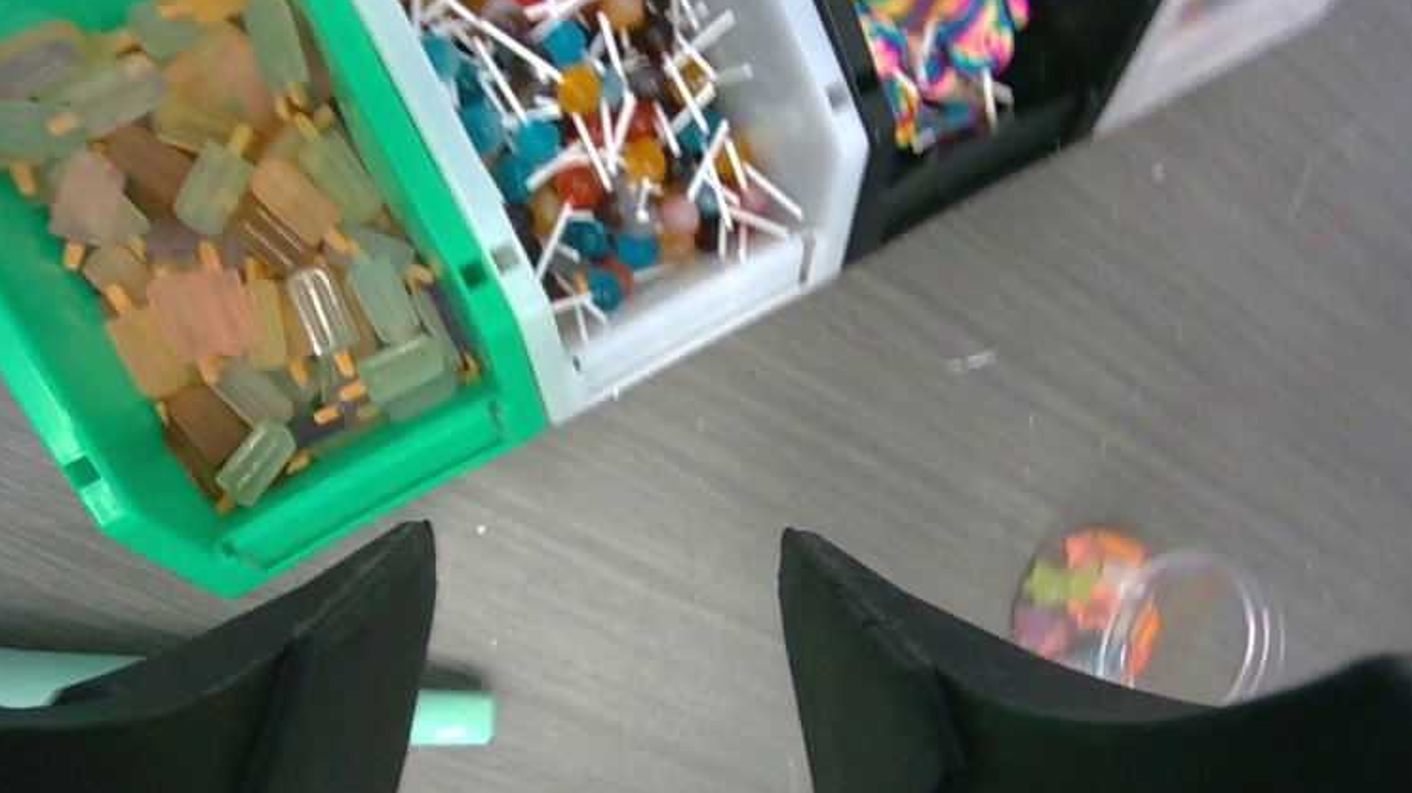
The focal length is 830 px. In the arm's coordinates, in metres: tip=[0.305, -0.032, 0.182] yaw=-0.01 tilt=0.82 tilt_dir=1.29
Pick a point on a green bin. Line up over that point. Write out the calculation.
Green bin: pixel (193, 276)
Going straight down, the gripper lands at: (489, 462)
Error right in the image ≈ -0.094 m
Error up in the image ≈ 0.062 m
Image right, in the arm's axes = (cos(yaw), sin(yaw)) = (cos(-0.01), sin(-0.01)) = (1.000, -0.010)
Image up, in the arm's axes = (-sin(yaw), cos(yaw)) = (0.010, 1.000)
Move = error right · image right + error up · image up = -0.094 · (1.000, -0.010) + 0.062 · (0.010, 1.000) = (-0.093, 0.063) m
New position = tip + move = (0.305, -0.032) + (-0.093, 0.063) = (0.212, 0.031) m
Length of the move = √((-0.093)² + 0.063²) = 0.112 m
Lined up already (within 0.02 m)? 0.112 ≥ 0.02, so no
